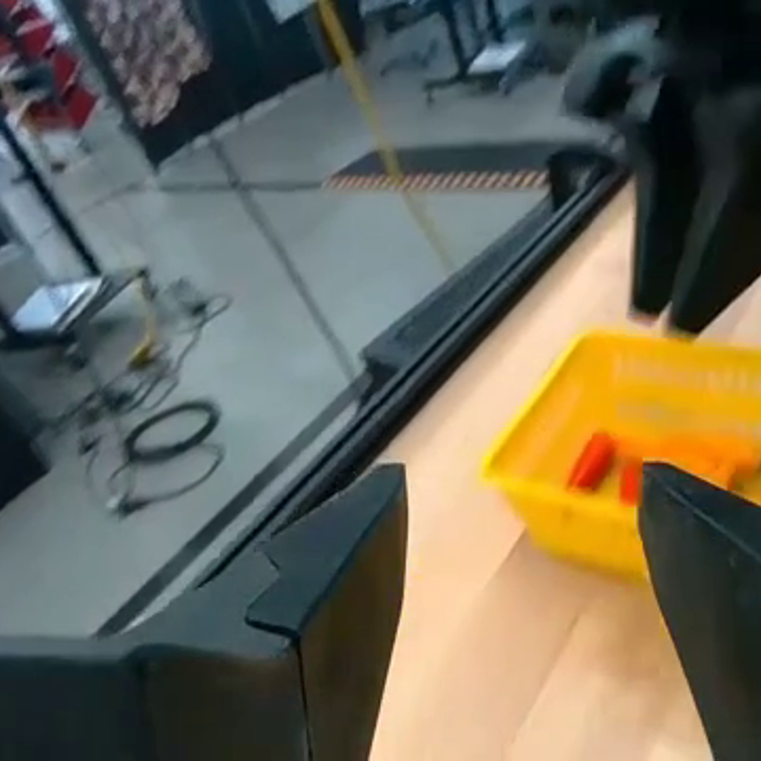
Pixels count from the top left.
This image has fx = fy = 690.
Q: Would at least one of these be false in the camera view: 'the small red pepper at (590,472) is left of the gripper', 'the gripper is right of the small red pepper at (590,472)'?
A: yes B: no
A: A: yes
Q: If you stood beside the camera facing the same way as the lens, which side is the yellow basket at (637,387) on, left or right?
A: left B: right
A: B: right
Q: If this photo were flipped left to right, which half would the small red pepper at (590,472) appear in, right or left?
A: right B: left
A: B: left
